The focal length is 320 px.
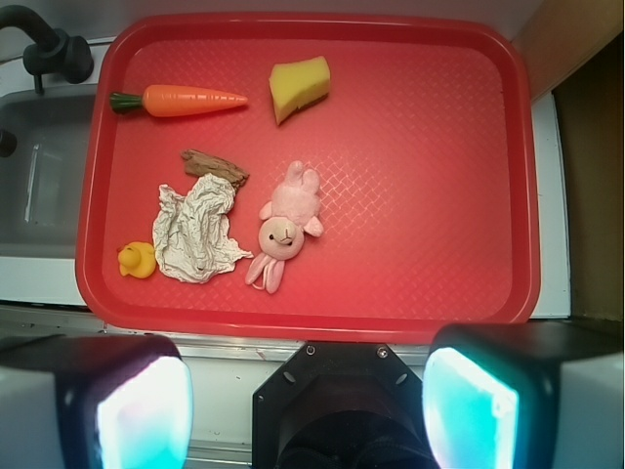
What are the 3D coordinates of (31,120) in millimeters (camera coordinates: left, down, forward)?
(291, -130, 326)

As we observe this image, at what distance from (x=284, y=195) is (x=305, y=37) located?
178 millimetres

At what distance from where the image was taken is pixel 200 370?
0.976 feet

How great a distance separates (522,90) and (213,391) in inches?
16.71

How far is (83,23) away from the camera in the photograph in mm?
322

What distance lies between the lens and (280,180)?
31.0cm

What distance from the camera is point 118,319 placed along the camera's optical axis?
0.289 meters

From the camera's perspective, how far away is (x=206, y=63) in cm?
32.2

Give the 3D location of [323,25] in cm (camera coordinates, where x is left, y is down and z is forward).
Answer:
(-2.7, -21.5, 31.4)

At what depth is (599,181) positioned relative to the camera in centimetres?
27.2

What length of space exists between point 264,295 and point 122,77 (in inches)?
10.58

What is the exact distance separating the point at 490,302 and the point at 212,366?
0.888 ft

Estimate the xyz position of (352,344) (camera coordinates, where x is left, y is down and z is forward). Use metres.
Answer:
(-0.049, 0.094, 0.286)

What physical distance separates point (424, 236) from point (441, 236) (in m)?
0.017

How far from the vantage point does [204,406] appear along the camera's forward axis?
29.5 centimetres

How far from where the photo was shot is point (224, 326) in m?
0.288

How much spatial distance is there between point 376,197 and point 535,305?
0.594 feet

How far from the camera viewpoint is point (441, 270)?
0.992ft
